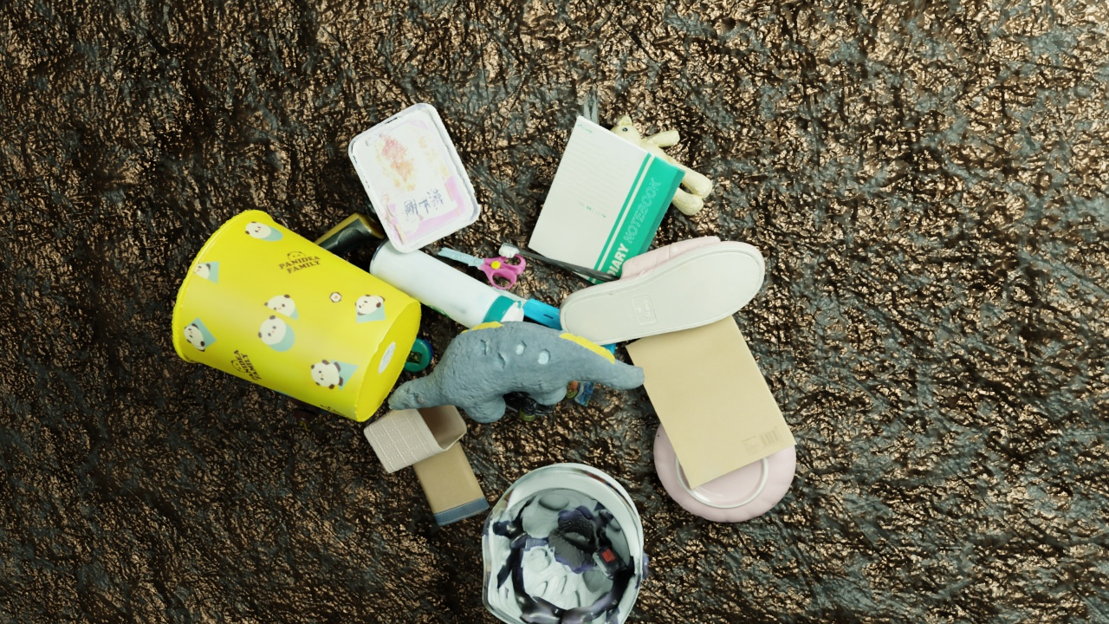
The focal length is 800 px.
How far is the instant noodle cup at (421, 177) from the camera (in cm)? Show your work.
Opposite edges: (387, 117), (445, 236)
True size across the line of sight ≈ 18.2 cm
Size in the image = sqrt((445 - 387)^2 + (236 - 117)^2) = 132 px
Distance = focal length * true size / size in the image = 800 * 18.2 / 132 = 110.3 cm
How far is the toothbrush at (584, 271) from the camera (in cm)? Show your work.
Opposite edges: (499, 248), (617, 277)
True size across the line of sight ≈ 16.5 cm
Size in the image = sqrt((617 - 499)^2 + (277 - 248)^2) = 122 px
Distance = focal length * true size / size in the image = 800 * 16.5 / 122 = 108.2 cm
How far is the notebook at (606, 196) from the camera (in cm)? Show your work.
Opposite edges: (629, 141), (580, 266)
True size across the line of sight ≈ 17.3 cm
Size in the image = sqrt((629 - 580)^2 + (266 - 141)^2) = 134 px
Distance = focal length * true size / size in the image = 800 * 17.3 / 134 = 103.3 cm
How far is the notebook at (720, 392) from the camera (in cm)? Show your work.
Opposite edges: (679, 331), (742, 467)
True size across the line of sight ≈ 19.8 cm
Size in the image = sqrt((742 - 679)^2 + (467 - 331)^2) = 150 px
Distance = focal length * true size / size in the image = 800 * 19.8 / 150 = 105.6 cm
